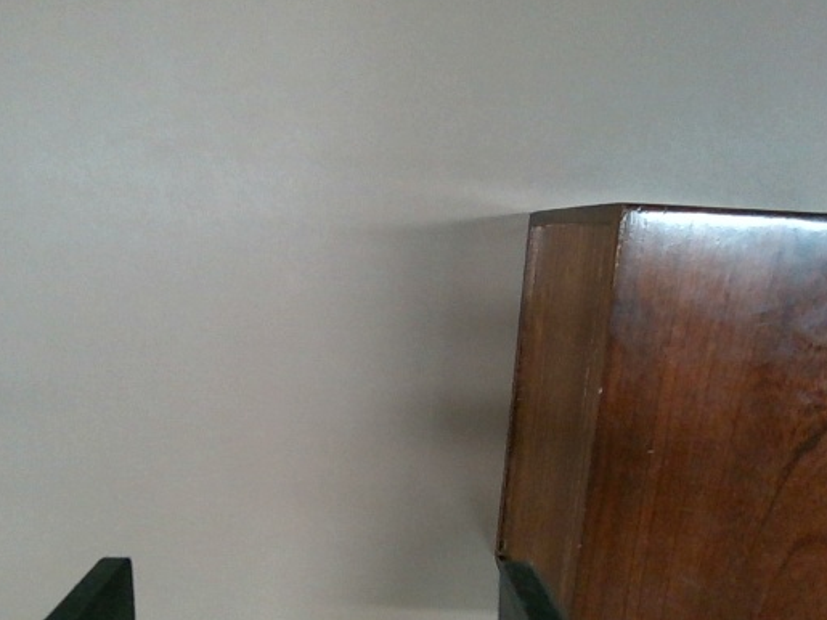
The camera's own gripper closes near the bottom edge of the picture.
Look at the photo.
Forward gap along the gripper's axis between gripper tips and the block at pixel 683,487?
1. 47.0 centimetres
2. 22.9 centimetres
2. 22.9 centimetres

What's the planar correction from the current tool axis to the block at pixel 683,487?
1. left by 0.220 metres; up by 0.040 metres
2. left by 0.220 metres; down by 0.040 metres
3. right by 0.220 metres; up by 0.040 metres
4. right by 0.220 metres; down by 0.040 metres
4. right by 0.220 metres; down by 0.040 metres

